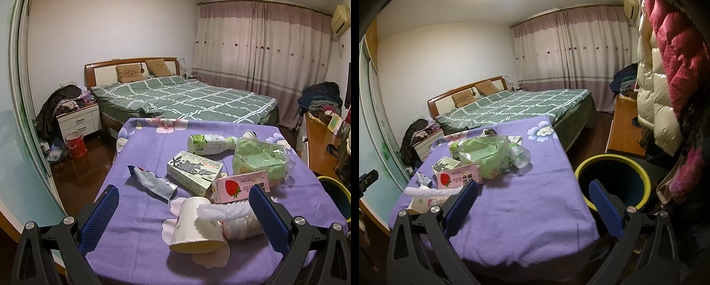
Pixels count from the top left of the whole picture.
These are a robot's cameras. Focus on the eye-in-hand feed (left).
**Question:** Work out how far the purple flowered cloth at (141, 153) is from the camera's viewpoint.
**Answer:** Approx. 45 centimetres

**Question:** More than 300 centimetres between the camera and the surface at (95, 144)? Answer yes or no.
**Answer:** No

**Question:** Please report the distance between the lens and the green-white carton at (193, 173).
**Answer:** Approx. 34 centimetres

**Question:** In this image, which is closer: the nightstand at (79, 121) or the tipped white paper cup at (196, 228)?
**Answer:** The tipped white paper cup

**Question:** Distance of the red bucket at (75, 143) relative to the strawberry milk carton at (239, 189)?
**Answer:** Approx. 177 centimetres

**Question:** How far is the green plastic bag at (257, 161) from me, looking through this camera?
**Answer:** Approx. 33 centimetres

